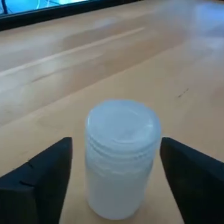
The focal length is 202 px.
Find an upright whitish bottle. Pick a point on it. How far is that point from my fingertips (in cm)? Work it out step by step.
Where the fingertips would meet: at (114, 149), depth ~ 11.0 cm
Upright whitish bottle: at (120, 158), depth ~ 8.3 cm
Ahead = object depth - fingertip depth = 8.3 - 11.0 = -2.7 cm
Right of the fingertips ~ 0.0 cm
Down from the fingertips ~ -0.1 cm
Distance = sqrt(ahead**2 + right**2 + down**2) = sqrt((-2.7)**2 + 0.0**2 + (-0.1)**2) = 2.7 cm
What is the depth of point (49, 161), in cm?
7.7
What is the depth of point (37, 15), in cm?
39.6
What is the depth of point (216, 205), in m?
0.06
